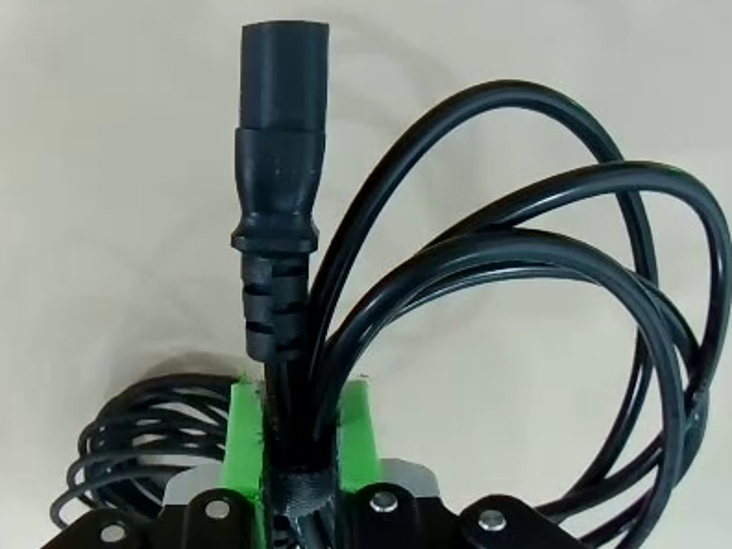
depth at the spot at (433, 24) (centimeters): 23.8
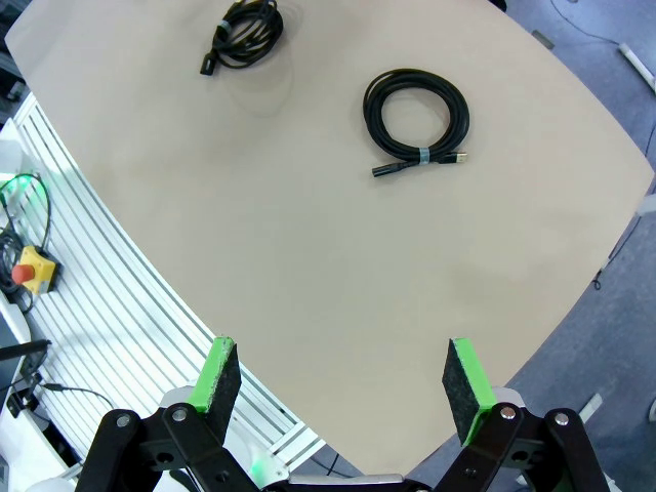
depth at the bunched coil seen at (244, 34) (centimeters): 44.6
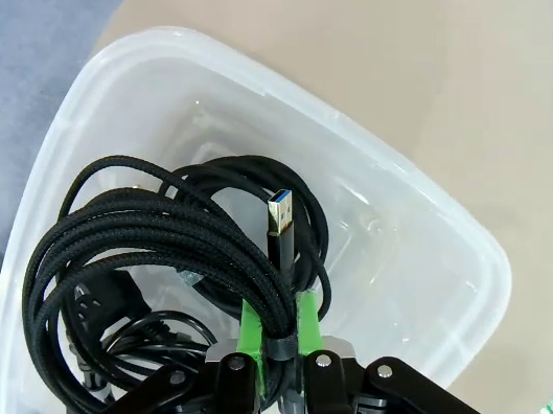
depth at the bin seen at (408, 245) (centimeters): 27.0
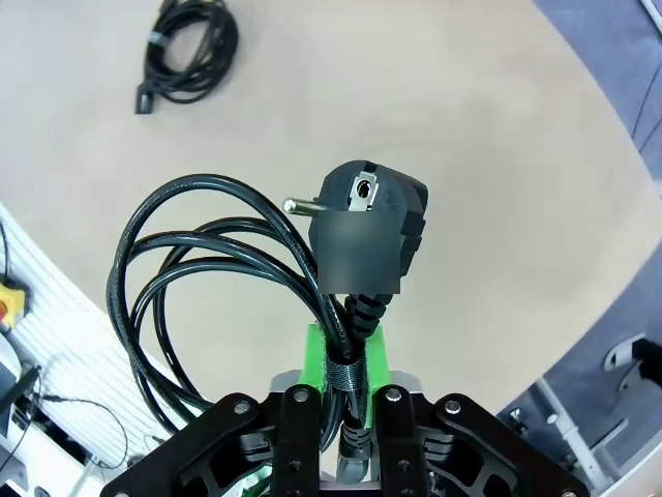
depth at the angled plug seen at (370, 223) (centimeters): 10.3
